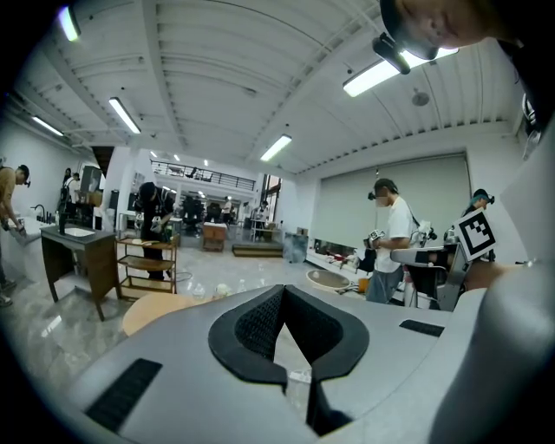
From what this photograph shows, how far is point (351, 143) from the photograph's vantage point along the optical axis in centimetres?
218.7

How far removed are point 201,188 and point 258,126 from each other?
11.439 ft

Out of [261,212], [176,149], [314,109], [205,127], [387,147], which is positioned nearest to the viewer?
[314,109]

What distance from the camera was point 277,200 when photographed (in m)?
5.289

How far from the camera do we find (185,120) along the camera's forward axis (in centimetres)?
184.8

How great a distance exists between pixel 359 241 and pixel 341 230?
0.536m

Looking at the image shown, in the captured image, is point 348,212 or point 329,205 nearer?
point 348,212

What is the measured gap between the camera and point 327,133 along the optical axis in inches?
82.38

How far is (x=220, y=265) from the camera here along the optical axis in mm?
2499

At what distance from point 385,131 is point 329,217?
2289 millimetres

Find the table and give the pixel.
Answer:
[153, 311]

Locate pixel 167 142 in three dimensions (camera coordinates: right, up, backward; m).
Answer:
(-2.896, 2.028, -2.457)

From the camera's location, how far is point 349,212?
2815 millimetres

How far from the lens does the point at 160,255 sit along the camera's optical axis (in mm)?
1252

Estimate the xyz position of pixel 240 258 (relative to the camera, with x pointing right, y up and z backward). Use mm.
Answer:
(-990, -957, -3151)

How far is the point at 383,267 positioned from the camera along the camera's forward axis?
2.951 ft

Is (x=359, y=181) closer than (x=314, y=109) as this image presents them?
No

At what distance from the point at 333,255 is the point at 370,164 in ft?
7.244
